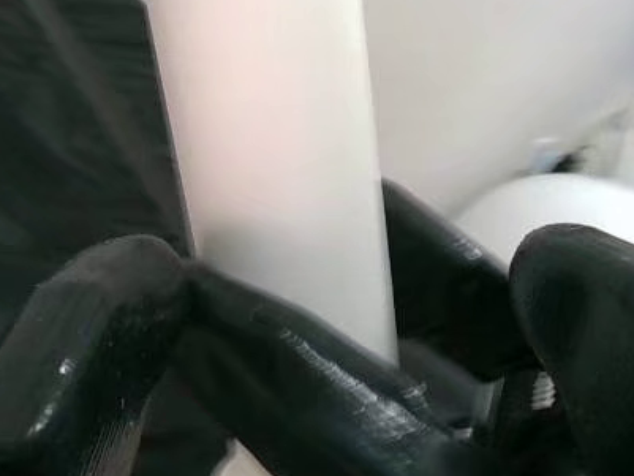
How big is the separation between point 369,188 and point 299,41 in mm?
28

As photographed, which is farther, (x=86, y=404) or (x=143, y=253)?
(x=143, y=253)

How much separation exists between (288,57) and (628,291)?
0.177ft

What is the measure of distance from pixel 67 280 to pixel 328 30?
2.00 inches

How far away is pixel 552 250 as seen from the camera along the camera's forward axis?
0.302ft

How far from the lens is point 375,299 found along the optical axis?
11.2 cm

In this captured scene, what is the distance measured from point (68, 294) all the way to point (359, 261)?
0.167ft

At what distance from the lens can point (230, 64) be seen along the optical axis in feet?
0.301

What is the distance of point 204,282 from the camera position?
0.096 meters

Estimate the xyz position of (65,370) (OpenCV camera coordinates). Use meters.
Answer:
(-0.024, 0.013, 0.061)

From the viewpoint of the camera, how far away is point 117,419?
71 millimetres

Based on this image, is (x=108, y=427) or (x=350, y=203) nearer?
(x=108, y=427)

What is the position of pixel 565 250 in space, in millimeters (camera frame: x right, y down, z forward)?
(34, 2, 89)

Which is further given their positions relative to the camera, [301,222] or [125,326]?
[301,222]

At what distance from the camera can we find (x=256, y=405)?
0.295ft

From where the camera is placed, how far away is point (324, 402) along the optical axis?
0.086 m

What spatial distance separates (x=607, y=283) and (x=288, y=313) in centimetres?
4.0

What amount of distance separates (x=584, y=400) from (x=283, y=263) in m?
0.046

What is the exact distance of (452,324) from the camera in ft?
0.417

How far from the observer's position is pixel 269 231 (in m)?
0.100

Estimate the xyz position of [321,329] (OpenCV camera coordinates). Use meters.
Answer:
(0.001, 0.012, 0.088)
